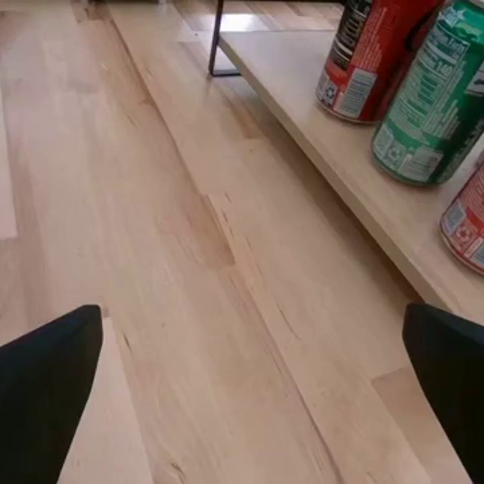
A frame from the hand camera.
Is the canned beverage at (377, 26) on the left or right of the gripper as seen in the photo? right
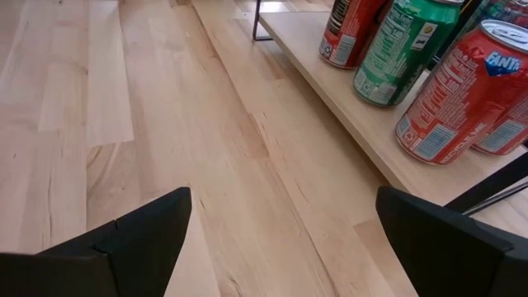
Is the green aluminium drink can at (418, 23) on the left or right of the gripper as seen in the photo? right
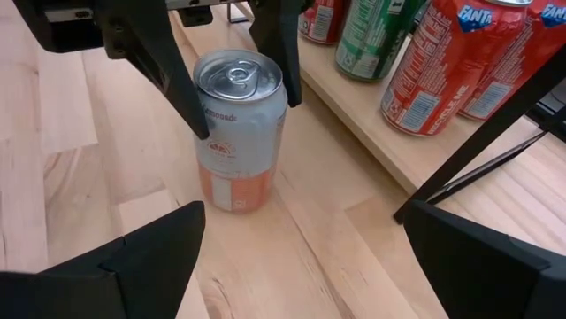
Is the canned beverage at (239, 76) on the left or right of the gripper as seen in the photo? left
